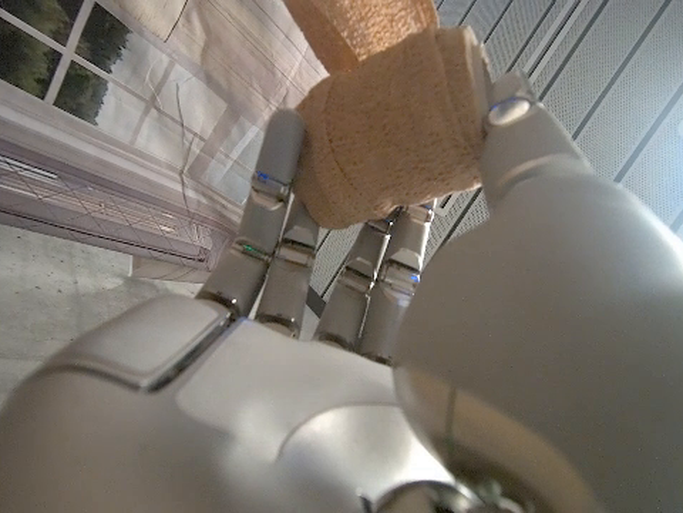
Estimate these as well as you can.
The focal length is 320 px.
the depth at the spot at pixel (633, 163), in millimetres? 1087
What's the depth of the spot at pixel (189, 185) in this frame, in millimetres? 731
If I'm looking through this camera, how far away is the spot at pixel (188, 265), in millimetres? 819
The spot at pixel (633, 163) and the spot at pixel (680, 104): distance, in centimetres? 21.8
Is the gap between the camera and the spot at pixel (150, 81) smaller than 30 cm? no
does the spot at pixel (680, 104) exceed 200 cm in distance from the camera no
